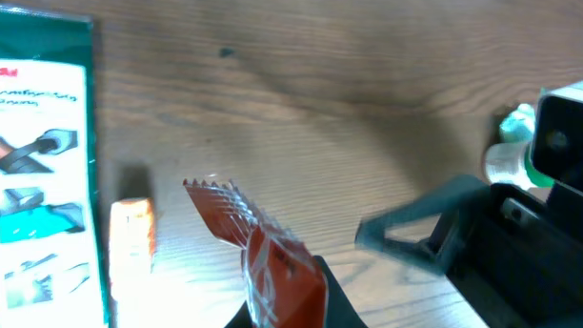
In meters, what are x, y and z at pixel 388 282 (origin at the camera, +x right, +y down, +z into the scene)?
(0.125, 0.154, 0.399)

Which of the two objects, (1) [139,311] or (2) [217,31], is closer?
(1) [139,311]

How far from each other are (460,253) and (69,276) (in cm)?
27.8

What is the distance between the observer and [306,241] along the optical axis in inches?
14.01

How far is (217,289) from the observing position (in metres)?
0.315

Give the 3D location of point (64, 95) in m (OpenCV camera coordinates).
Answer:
(-0.178, -0.053, 0.241)

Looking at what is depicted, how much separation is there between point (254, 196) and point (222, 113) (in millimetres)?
95

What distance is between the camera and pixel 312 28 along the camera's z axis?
0.375 m

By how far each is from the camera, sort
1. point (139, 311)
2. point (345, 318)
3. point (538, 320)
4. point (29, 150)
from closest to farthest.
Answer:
point (345, 318) → point (538, 320) → point (29, 150) → point (139, 311)

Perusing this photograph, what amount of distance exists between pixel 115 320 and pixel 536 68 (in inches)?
28.94

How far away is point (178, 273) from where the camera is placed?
302 mm

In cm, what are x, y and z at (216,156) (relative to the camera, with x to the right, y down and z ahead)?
(-7.8, -0.7, 32.2)

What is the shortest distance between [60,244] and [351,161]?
0.300 meters

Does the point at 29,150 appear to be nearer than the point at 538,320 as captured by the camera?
No

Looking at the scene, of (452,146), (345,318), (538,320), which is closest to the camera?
(345,318)

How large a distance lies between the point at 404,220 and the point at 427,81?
1.132 feet

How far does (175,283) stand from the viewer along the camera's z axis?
30.0cm

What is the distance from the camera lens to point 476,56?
1.610ft

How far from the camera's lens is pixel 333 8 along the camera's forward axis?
389 millimetres

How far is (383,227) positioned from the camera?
16.4cm

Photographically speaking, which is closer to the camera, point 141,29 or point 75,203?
point 75,203

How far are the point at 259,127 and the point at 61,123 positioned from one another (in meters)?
0.177

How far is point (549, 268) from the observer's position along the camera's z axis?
14.6 cm
